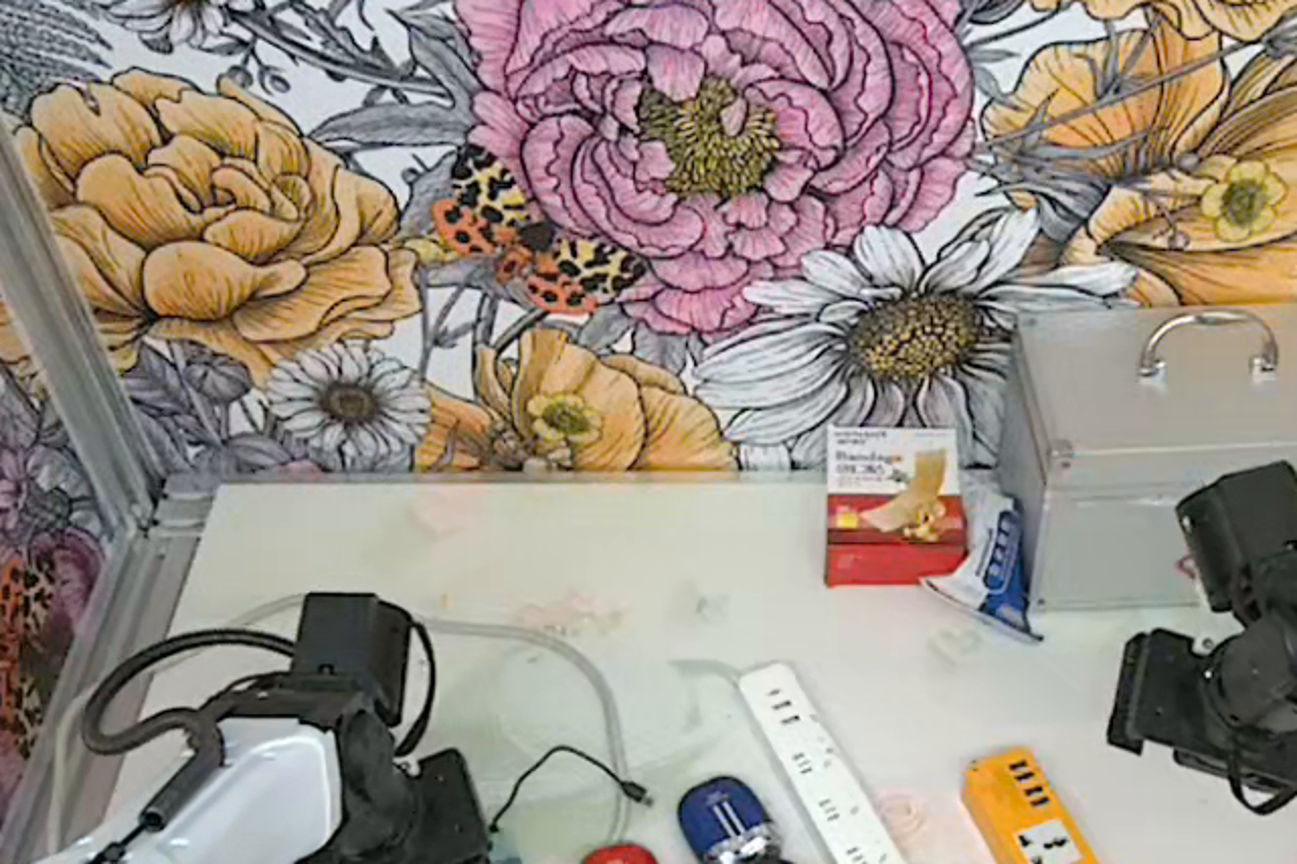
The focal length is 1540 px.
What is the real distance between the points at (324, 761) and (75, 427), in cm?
65.9
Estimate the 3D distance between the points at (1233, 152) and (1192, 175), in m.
0.030
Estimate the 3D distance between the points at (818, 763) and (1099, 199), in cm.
44.0
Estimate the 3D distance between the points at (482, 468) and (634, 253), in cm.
25.5
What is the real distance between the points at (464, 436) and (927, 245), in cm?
40.8
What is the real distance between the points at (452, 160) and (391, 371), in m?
0.203
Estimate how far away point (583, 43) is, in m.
0.985
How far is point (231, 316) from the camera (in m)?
1.159
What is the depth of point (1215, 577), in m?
0.784
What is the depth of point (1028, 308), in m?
1.141
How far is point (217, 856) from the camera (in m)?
0.579
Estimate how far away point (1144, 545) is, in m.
1.108
